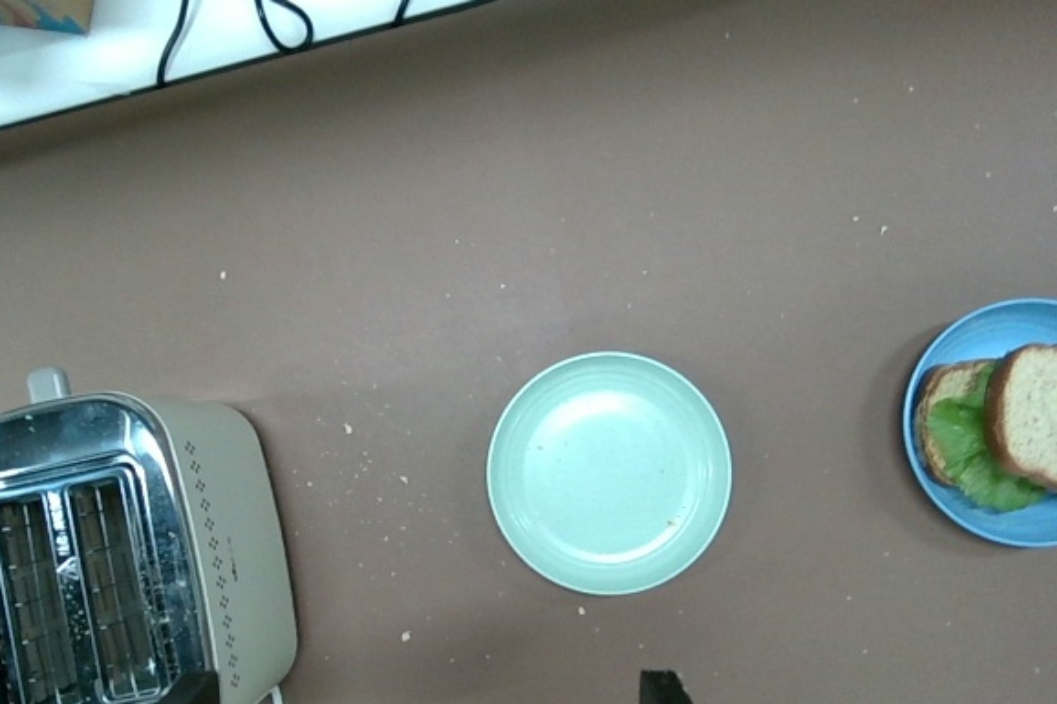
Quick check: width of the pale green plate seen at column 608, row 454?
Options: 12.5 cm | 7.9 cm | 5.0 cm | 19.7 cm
19.7 cm
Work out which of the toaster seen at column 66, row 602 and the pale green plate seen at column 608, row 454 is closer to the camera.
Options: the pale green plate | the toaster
the toaster
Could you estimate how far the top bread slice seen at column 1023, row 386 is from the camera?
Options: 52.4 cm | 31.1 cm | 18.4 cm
52.4 cm
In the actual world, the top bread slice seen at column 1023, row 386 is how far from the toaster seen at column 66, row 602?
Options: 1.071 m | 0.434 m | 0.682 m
0.682 m
